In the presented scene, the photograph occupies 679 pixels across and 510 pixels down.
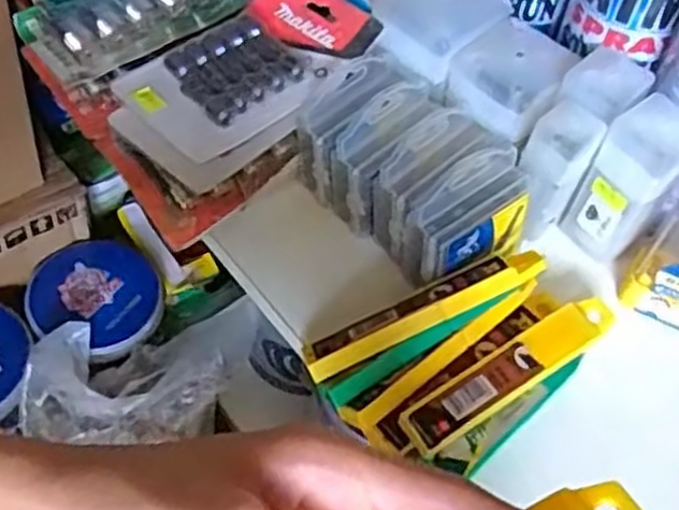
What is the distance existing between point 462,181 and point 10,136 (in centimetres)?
36.9

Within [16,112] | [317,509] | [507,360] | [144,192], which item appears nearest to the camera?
[317,509]

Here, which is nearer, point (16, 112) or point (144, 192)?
point (144, 192)

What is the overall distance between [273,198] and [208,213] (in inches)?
2.06

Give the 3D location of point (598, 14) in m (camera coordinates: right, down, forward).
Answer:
(0.137, -0.129, 0.448)

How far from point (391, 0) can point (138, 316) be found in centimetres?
34.5

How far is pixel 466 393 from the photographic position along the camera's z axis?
1.372 ft

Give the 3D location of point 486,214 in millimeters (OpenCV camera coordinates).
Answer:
(76, -22, 438)

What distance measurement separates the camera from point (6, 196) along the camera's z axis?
650 millimetres

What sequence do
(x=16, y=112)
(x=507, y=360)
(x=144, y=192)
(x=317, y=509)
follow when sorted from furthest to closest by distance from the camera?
1. (x=16, y=112)
2. (x=144, y=192)
3. (x=507, y=360)
4. (x=317, y=509)

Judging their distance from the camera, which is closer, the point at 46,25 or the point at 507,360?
the point at 507,360

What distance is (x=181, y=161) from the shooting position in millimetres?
439

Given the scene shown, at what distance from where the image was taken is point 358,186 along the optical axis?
46.0 cm

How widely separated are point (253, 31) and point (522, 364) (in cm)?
24.5

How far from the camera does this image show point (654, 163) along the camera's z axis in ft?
1.404

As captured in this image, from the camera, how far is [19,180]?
2.129 feet

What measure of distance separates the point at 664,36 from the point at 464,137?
0.113 meters

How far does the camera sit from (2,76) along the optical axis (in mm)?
574

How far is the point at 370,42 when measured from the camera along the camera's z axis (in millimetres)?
479

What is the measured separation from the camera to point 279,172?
1.617 feet

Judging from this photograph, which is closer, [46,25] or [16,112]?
[46,25]

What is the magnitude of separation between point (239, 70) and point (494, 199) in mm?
161

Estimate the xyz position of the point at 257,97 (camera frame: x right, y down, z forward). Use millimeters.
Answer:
(-47, -90, 457)
